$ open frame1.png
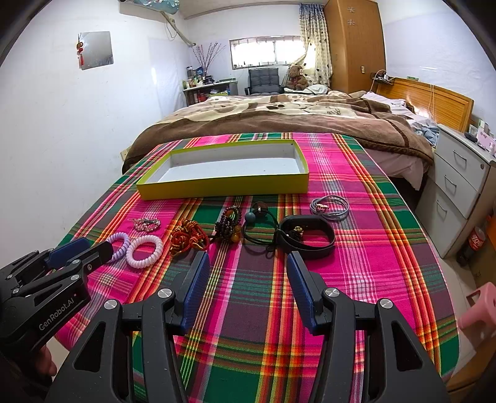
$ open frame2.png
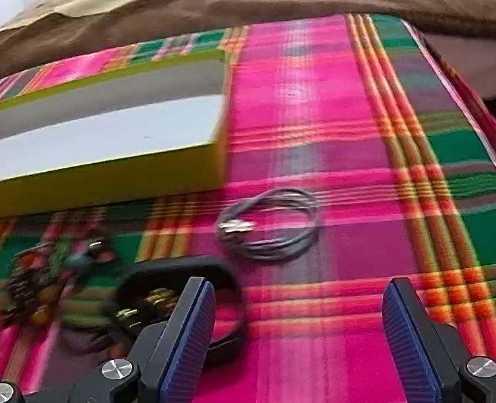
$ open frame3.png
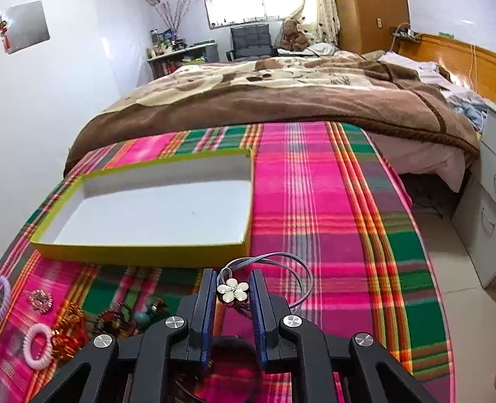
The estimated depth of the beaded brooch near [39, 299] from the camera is 0.17 metres.
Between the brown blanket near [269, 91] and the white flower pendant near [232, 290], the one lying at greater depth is the brown blanket.
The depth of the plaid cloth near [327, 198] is 0.25 metres.
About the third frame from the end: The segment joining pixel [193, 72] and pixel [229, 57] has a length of 0.63 metres.
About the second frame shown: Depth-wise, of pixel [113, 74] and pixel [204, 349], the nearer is pixel [204, 349].
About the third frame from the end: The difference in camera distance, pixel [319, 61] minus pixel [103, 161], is 0.80 metres.
